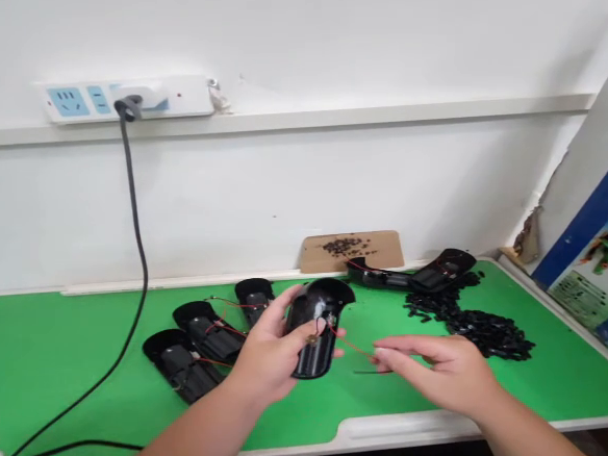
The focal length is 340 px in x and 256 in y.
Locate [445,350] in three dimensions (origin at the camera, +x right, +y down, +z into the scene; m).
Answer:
(0.120, 0.139, 0.269)

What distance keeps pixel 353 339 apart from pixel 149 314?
1.062ft

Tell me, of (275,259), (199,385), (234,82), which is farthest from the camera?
(275,259)

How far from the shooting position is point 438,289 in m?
0.530

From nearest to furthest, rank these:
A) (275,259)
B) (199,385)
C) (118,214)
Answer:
(199,385) < (118,214) < (275,259)

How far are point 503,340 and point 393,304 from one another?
160 mm

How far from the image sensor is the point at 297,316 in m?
0.333

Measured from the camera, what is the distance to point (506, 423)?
0.241 m

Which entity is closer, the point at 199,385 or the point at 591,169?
the point at 199,385

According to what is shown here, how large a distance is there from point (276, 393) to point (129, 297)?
0.390 m

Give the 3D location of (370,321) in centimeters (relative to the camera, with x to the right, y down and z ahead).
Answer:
(9.9, 18.8, 47.9)

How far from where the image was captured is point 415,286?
1.727ft

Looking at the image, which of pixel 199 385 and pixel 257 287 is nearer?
pixel 199 385

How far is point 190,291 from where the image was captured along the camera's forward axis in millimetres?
562

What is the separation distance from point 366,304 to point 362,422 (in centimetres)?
23.0

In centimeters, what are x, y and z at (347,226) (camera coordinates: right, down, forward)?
(7.4, 0.3, 58.7)

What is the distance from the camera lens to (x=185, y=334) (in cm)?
42.4

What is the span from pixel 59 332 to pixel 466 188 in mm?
713

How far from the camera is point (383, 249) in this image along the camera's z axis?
0.604m

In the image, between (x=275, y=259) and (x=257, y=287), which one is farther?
(x=275, y=259)

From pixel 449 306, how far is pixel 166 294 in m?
0.466

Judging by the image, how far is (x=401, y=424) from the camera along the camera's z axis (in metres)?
0.324

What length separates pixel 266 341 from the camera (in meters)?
0.293
